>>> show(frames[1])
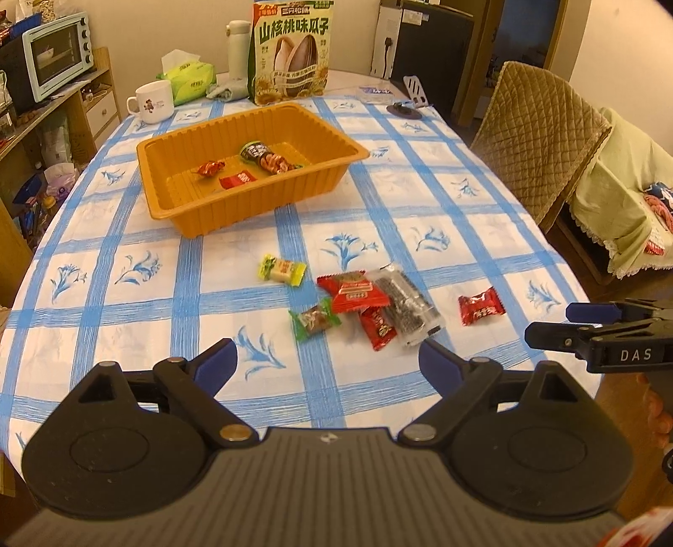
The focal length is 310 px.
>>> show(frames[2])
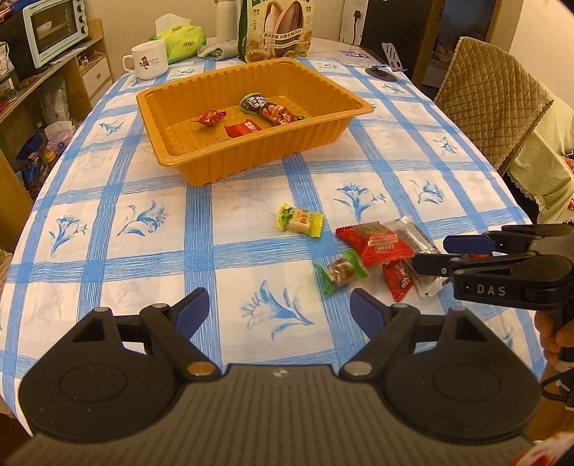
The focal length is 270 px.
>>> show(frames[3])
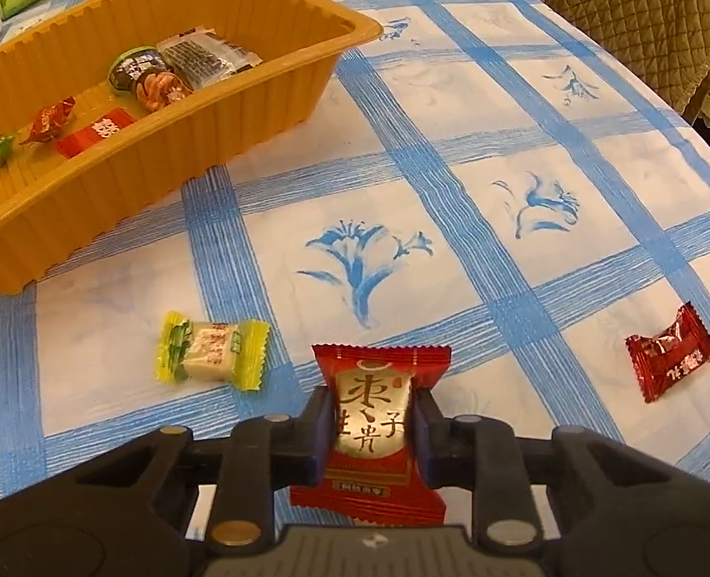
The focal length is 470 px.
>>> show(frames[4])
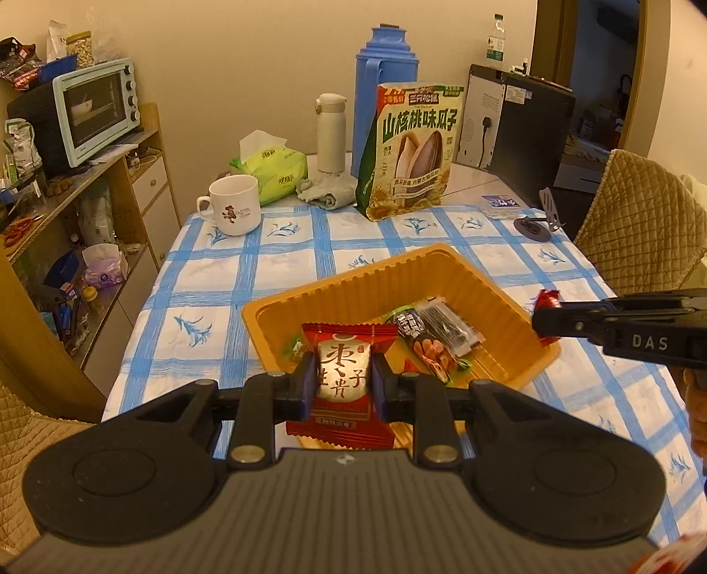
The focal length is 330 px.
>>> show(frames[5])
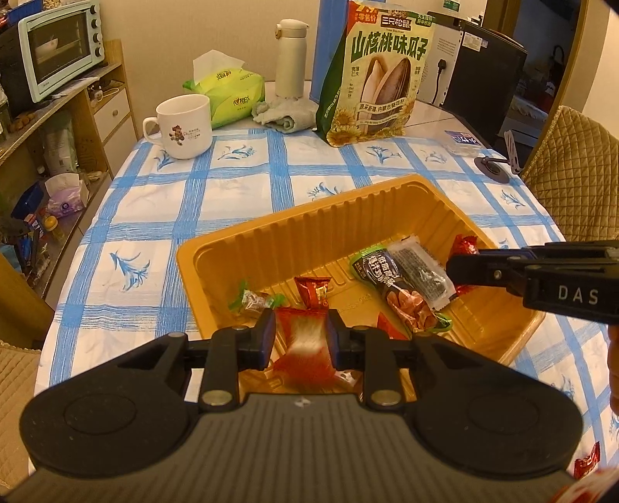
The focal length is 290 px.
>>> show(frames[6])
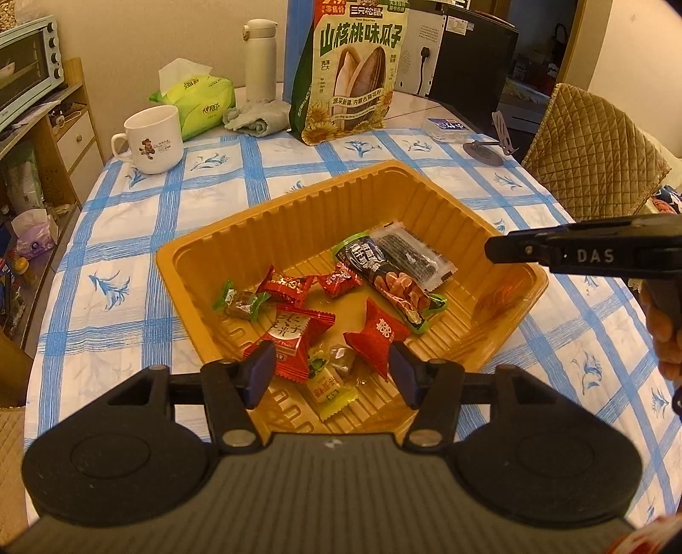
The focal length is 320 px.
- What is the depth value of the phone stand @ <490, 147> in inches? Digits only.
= 22.6
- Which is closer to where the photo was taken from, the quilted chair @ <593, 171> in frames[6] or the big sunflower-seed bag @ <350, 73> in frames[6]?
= big sunflower-seed bag
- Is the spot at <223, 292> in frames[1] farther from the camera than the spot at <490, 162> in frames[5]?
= No
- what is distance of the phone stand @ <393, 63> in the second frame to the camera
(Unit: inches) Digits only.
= 21.0
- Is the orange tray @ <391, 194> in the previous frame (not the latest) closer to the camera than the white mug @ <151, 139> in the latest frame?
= Yes
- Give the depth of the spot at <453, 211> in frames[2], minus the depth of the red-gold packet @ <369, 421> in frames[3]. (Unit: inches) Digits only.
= 6.7
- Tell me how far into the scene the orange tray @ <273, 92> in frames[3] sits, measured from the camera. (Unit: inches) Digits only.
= 9.1
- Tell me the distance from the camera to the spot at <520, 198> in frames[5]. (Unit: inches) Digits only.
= 17.0
